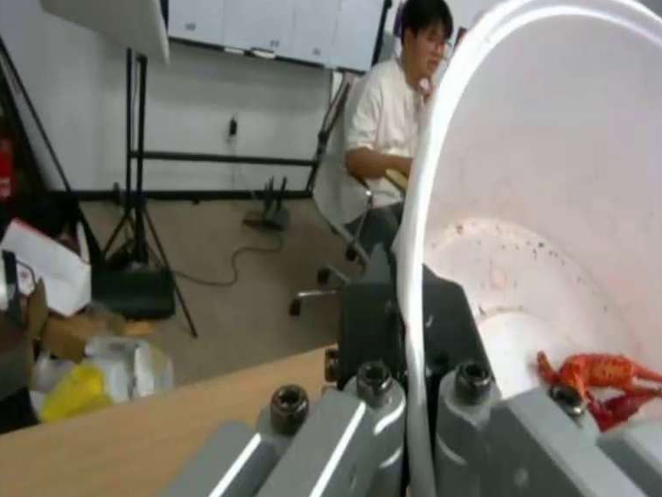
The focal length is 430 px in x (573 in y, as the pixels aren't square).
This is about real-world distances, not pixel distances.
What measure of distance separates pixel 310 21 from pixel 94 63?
130.8 centimetres

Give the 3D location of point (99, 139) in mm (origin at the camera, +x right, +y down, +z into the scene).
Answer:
(-1408, -496, 2685)

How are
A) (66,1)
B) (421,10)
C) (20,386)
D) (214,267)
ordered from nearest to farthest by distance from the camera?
(20,386)
(66,1)
(421,10)
(214,267)

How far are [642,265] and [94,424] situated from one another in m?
0.63

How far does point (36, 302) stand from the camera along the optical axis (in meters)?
1.48

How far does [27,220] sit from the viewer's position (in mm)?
2066

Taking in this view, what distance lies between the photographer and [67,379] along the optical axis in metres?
1.28

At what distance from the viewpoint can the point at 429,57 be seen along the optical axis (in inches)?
78.89

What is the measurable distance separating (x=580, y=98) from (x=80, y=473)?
0.60m

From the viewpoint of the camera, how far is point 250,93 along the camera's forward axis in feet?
9.73

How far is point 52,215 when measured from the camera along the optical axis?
2.16 m

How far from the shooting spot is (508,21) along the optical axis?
0.549ft

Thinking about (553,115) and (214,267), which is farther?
(214,267)

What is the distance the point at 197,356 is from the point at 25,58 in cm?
154.9

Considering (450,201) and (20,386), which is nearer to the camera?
(450,201)

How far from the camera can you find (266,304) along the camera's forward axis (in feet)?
8.10

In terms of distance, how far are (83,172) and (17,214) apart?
26.21 inches

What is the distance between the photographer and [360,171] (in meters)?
1.92

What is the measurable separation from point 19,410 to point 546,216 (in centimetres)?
94.2

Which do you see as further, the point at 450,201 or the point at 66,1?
the point at 66,1

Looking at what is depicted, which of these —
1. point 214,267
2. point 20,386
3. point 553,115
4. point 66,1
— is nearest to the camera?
point 553,115

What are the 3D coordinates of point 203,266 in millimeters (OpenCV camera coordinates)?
(-752, 83, 2559)

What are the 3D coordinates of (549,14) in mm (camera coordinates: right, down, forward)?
(92, -74, 175)
